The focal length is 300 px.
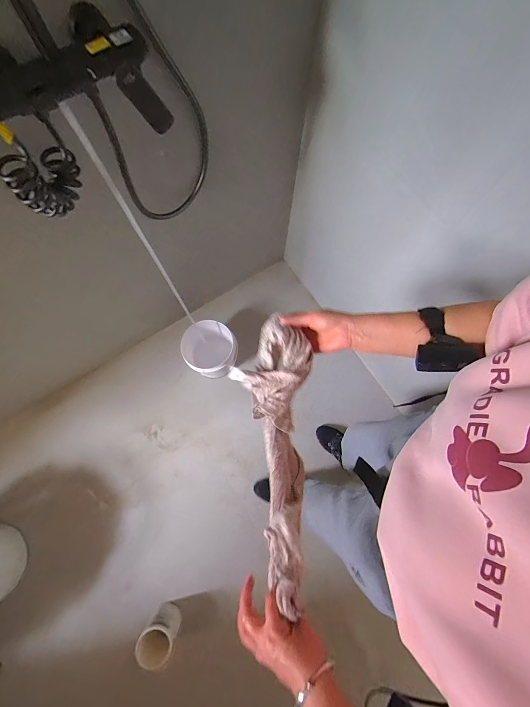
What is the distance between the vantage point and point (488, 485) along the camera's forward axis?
221mm

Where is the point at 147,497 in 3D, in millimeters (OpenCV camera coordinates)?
(-495, 604, 1271)

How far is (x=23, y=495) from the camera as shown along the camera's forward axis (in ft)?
4.01

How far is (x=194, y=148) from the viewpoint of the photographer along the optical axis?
2.506 feet

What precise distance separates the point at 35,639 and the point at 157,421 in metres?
0.86

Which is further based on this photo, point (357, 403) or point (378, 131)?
point (357, 403)

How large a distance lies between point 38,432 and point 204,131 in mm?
1249

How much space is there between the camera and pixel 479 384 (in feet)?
0.94

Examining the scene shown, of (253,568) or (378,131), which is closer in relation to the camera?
(378,131)

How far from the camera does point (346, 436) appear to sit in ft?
3.02

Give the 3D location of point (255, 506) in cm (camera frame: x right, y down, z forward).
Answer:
(-3.9, 60.7, 120.4)

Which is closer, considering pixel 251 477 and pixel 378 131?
pixel 378 131

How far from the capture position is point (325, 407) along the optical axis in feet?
4.42

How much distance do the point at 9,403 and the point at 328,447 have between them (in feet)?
4.16

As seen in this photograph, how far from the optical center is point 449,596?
0.23 metres

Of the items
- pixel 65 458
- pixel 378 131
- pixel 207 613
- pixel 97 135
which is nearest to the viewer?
pixel 97 135

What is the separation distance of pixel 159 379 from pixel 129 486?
0.47m

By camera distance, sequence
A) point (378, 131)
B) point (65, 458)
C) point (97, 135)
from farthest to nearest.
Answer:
1. point (65, 458)
2. point (378, 131)
3. point (97, 135)

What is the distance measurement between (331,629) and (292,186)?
5.631ft

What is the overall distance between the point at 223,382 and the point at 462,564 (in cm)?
116.5

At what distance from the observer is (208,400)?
134.6 centimetres

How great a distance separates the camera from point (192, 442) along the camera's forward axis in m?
1.30

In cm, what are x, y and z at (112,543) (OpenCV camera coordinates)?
(-61.5, 76.5, 121.7)
